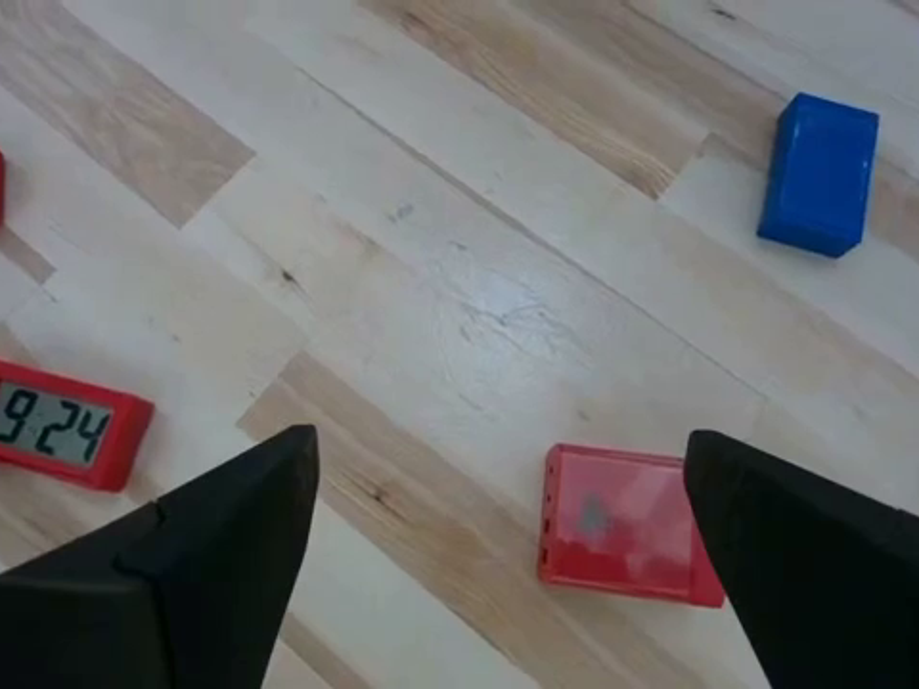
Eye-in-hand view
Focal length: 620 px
In a coordinate system for this image where y increases upward, would the red plug-like block located at (623, 546) get a lower y value than the blue block located at (814, 213)? Answer in JSON.
Answer:
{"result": "yes"}
To guard the red plug-like block located at (623, 546) against a sideways collision with the blue block located at (814, 213), on which side of the red plug-like block located at (623, 546) should a bumper go, left or right? Answer in JSON.
Answer:
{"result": "right"}
To widen the gap between the blue block located at (814, 213) and the red plug-like block located at (623, 546) by nudging only the red plug-like block located at (623, 546), which side of the red plug-like block located at (623, 546) do you touch, right or left, in the camera's view? Answer in JSON.
Answer:
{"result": "right"}
In pixel coordinates with the origin at the top-left and y increasing downward, which has the smaller y value: the red plug-like block located at (623, 546) or the blue block located at (814, 213)? Answer in JSON.
Answer:
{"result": "the blue block"}
